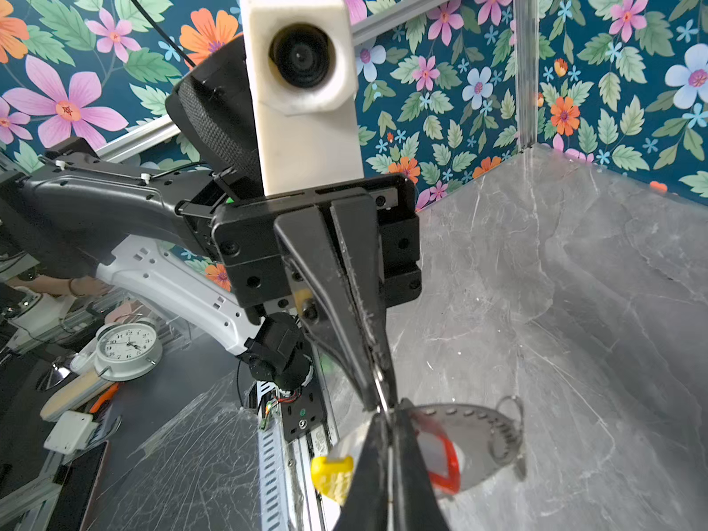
Query: Give me the range from the camera to the point at (652, 448). Answer in cm. Roughly is fine. Digits only.
Result: 30
Query: Give me the range from the camera to the point at (372, 143). Answer in cm. Roughly is fine. Digits only.
Result: 71
Query: Give me the range from the camera to the point at (74, 33). Answer in cm. Roughly is fine. Digits only.
Result: 50
Query: Give me the range from the camera to the point at (575, 247). Answer in cm. Roughly is fine. Digits only.
Result: 50
Query: Give me the range from the camera to the point at (460, 32). Answer in cm. Roughly is fine. Digits only.
Result: 63
